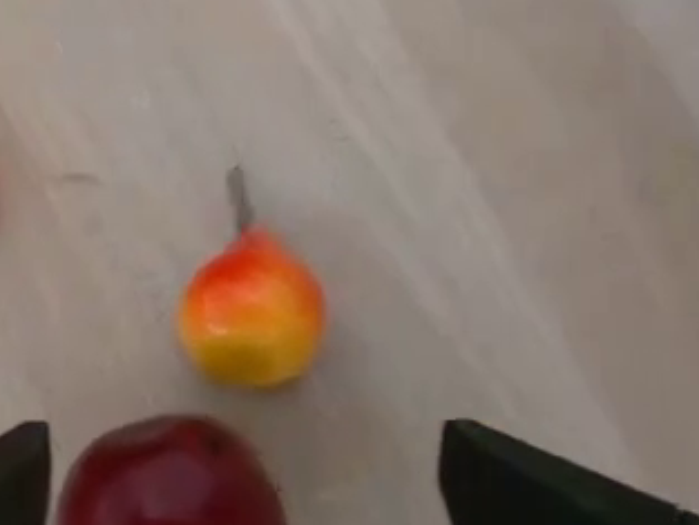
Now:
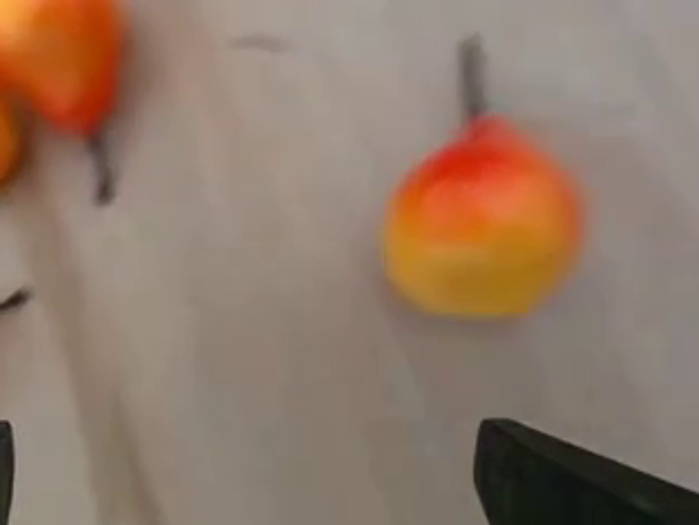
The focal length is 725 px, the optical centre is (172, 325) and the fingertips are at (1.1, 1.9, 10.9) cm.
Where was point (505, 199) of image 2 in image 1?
[268, 293]
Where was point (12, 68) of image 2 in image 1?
out of view
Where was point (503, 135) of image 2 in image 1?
[264, 241]
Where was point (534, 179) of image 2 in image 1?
[287, 276]
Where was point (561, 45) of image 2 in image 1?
[305, 168]
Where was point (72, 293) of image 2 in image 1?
out of view
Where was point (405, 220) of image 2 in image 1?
[192, 315]
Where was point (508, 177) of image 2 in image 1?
[268, 276]
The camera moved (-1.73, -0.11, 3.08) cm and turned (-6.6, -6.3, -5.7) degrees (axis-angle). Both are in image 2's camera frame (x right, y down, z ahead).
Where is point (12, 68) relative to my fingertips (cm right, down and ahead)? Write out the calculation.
In image 1: out of view, so can't triangulate
Depth: about 13.8 cm
Right of the camera = (x - centre x) * depth / focal length = (12 - 172) * 13.8 / 725 = -3.0 cm
Down from the camera = (y - centre y) * depth / focal length = (68 - 325) * 13.8 / 725 = -4.9 cm
From the fingertips = (right, down, depth) - fingertips = (-3.0, -4.9, 13.8) - (1.1, 1.9, 10.9) = (-4.1, -6.8, 2.9) cm
If I closed now, would that point be between the fingertips? no
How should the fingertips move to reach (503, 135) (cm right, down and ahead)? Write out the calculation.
In image 1: (264, 241)
Lens distortion: small
Without the rotation = (264, 241) rotated by (6.6, 6.3, 5.7) degrees = (362, 166)
Shift in x = 362 - 503 = -141 px
Pixels from centre = 362 - 172 = 190 px
Depth = (focal length * move right - pixels from centre * move ahead) / shift = (725 * (-1.73) - 190 * 3.08) / (-141) = (-1254.25 - 585.2) / (-141) = -1839.45 / (-141) = 13.0 cm
Right of the camera = (x - centre x) * depth / focal length = (503 - 172) * 13.0 / 725 = 5.9 cm
Down from the camera = (y - centre y) * depth / focal length = (135 - 325) * 13.0 / 725 = -3.4 cm
From the fingertips = (right, down, depth) - fingertips = (5.9, -3.4, 13.0) - (1.1, 1.9, 10.9) = (4.8, -5.3, 2.1) cm
If I closed now, would that point be between the fingertips? no
